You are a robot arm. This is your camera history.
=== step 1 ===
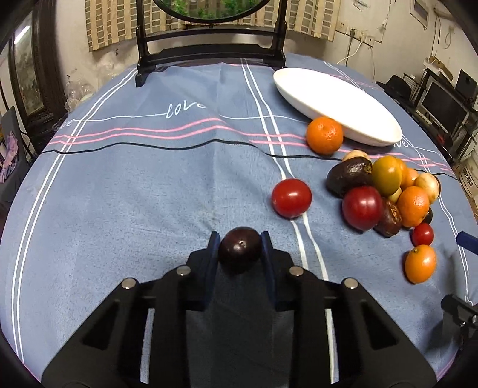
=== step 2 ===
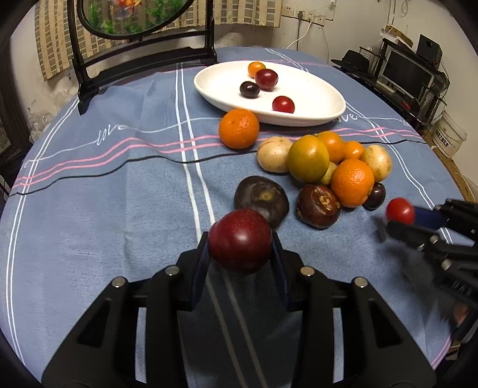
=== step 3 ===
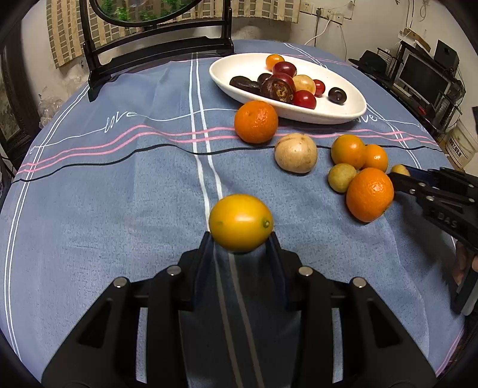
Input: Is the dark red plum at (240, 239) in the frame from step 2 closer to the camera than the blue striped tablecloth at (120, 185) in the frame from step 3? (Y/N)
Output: Y
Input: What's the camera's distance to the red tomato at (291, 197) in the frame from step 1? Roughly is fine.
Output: about 13 cm
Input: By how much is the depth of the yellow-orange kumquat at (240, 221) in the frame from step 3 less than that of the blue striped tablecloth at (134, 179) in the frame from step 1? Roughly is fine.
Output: 6 cm
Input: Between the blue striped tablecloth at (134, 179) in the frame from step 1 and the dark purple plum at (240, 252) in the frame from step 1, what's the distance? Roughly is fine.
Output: about 13 cm
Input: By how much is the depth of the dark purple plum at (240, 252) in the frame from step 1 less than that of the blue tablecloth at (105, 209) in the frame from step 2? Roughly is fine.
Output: 4 cm
